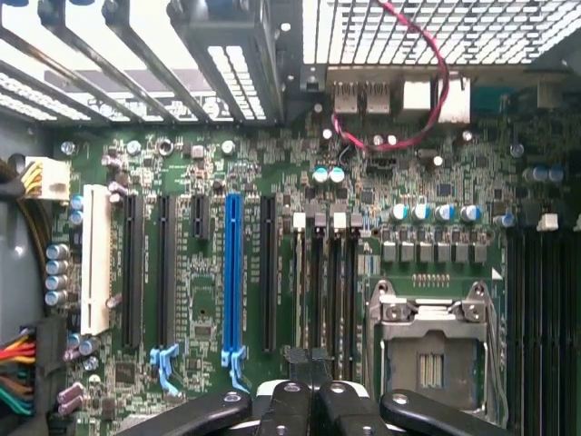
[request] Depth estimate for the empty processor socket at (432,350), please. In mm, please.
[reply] 207 millimeters
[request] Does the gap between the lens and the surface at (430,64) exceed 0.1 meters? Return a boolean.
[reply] True
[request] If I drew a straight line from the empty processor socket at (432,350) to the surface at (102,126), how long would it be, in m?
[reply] 0.241 meters
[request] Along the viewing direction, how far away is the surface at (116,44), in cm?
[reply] 12.4 centimeters
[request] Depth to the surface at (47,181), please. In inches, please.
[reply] 7.9 inches
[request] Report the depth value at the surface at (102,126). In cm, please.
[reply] 22.0 centimeters
